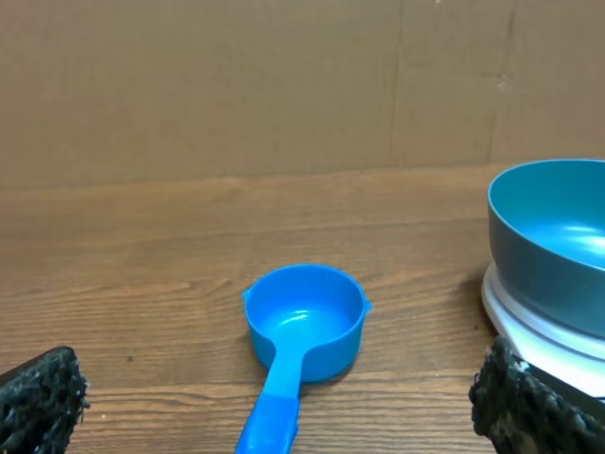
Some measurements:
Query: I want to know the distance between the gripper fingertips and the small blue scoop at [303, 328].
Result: 24.1 centimetres
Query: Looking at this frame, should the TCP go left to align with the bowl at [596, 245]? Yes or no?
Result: no
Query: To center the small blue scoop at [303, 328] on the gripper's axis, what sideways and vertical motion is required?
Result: 1.3 centimetres to the right and 14.8 centimetres down
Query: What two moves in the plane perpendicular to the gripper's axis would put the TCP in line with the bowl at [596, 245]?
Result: 25.4 centimetres to the right and 9.5 centimetres down
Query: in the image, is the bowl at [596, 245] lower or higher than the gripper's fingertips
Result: higher
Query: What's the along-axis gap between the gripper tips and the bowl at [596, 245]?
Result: 22.8 centimetres
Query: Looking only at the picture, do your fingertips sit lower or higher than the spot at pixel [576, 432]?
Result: higher
